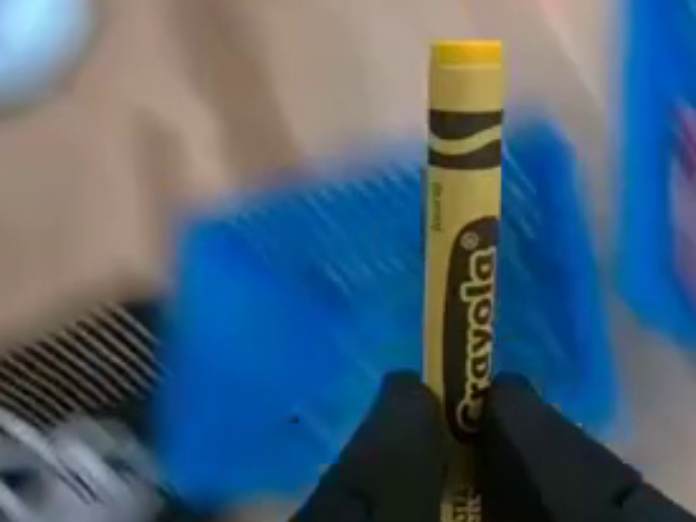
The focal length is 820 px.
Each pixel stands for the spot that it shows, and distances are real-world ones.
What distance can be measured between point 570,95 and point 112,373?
0.233 metres

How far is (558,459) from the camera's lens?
0.254 feet

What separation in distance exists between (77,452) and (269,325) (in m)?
0.093

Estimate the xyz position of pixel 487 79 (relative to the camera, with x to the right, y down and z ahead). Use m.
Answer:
(0.015, -0.019, 0.087)

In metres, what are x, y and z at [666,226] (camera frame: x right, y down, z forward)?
(0.114, -0.012, 0.285)

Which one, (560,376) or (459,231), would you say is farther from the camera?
(560,376)

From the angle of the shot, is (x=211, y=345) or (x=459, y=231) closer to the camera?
(x=459, y=231)

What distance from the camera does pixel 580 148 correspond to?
334mm

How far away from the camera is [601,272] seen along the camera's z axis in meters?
0.304

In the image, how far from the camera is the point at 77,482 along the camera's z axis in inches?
13.30

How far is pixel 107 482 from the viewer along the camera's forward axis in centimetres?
33.4

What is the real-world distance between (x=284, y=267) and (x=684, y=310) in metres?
0.166

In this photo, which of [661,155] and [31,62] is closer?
[661,155]

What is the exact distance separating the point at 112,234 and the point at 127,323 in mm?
91

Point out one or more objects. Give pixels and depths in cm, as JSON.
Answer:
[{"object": "yellow crayon", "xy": [461, 196], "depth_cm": 9.1}]

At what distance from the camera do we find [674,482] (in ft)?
0.860

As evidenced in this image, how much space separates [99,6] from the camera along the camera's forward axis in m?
0.524

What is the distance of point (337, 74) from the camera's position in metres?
0.410
